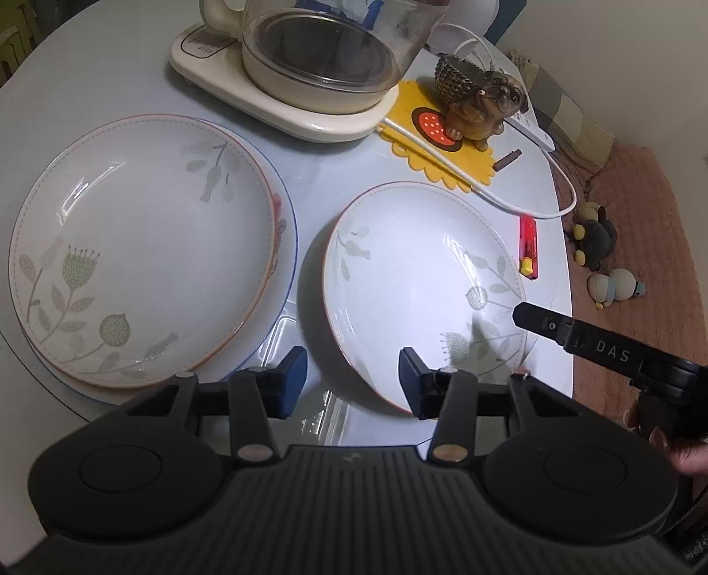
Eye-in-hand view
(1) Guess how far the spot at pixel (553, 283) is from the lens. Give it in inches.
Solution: 14.1
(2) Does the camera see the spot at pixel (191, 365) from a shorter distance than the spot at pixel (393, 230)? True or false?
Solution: true
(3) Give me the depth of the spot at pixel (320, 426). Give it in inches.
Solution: 8.2
